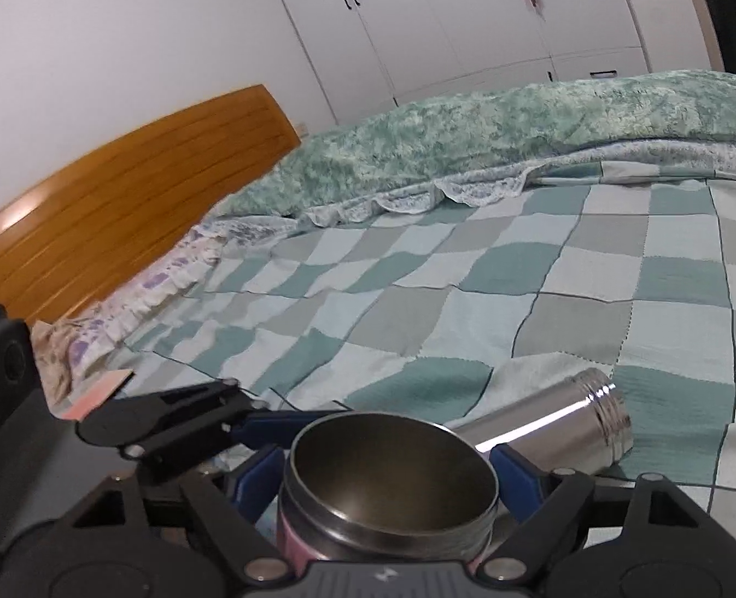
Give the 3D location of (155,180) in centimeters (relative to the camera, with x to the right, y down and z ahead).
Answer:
(-83.6, -49.1, 141.0)

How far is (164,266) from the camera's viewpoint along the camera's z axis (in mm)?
1075

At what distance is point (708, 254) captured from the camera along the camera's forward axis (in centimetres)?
33.0

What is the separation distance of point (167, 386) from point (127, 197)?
3.632ft

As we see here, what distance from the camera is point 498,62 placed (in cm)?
160.0

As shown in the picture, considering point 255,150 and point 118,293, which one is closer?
point 118,293

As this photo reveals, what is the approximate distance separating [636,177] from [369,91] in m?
1.874

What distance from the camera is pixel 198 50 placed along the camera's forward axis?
1613mm

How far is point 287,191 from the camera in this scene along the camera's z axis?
1.177 meters

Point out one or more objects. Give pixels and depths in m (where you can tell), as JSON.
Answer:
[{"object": "wooden headboard", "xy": [114, 205], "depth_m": 1.281}, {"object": "checked bedspread", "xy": [578, 298], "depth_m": 0.357}, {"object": "pink cup", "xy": [387, 498]}, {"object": "steel flask", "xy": [556, 429], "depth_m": 0.186}, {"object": "green quilt", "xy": [524, 123], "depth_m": 0.712}]

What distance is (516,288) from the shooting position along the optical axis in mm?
410

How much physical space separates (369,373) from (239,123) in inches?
68.06

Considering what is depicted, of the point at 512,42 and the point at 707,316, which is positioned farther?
the point at 512,42

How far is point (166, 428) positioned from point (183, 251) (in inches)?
42.05

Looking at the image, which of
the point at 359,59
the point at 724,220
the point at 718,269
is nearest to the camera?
the point at 718,269

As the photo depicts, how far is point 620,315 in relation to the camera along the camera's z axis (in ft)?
1.032

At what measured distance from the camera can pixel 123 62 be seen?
1.336 metres

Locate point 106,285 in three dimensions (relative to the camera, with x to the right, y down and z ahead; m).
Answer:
(-0.929, -0.078, 1.239)
